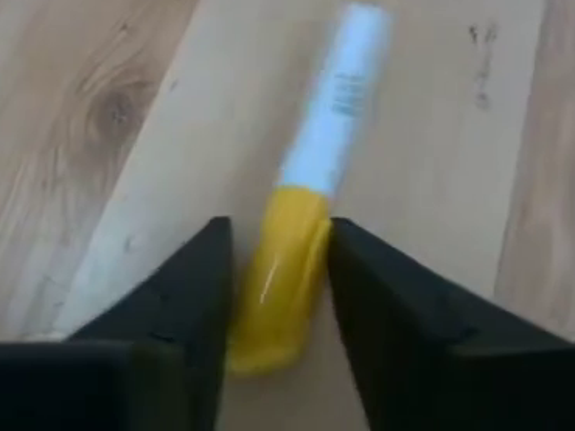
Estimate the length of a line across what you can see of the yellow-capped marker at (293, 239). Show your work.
Actual size ≈ 9.1 cm
Opposite edges: (257, 373), (358, 5)
Size in the image = √((358 − 257)² + (373 − 5)²) = 382 px
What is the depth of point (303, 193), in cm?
10.5
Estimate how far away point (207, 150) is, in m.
0.118
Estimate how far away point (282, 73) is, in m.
0.125
